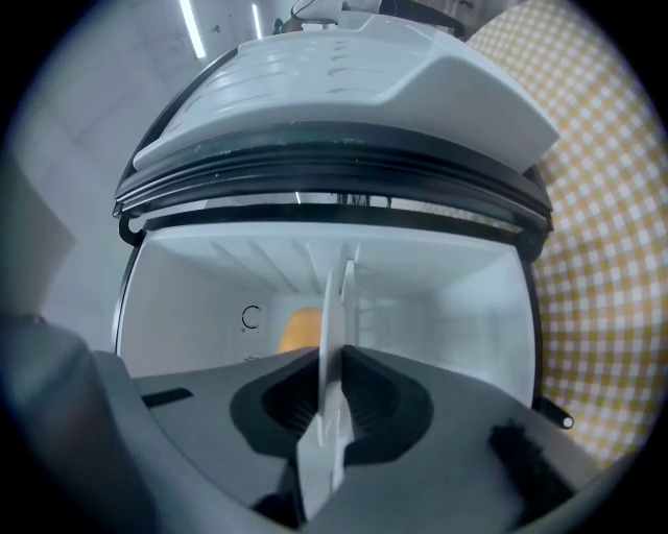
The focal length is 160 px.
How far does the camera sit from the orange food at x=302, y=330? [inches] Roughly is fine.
~6 in
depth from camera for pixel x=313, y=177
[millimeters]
~80 mm
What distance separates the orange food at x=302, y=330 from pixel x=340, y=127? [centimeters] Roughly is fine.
~16 cm
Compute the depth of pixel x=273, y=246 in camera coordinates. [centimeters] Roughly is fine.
~13 cm
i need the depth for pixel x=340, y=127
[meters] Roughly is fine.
~0.07 m
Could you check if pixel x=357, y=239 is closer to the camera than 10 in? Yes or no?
yes
